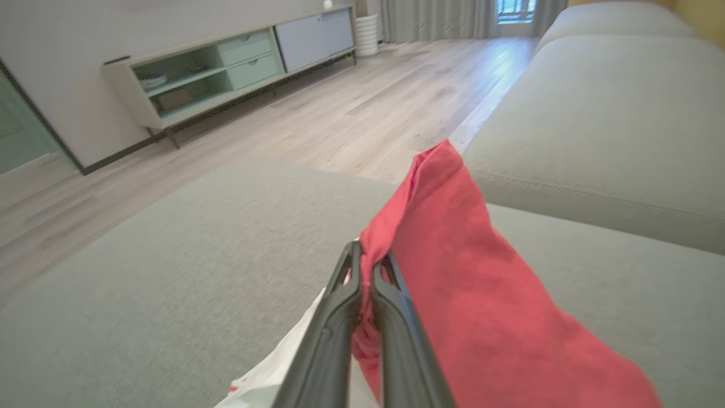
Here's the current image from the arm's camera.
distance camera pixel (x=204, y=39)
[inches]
about 65 in
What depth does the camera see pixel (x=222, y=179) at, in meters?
about 0.49 m
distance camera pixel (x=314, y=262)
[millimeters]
about 282 mm
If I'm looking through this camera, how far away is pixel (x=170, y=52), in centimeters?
about 156 cm
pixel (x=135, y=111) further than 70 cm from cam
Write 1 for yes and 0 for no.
1
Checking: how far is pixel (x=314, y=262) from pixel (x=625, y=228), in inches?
about 16 in
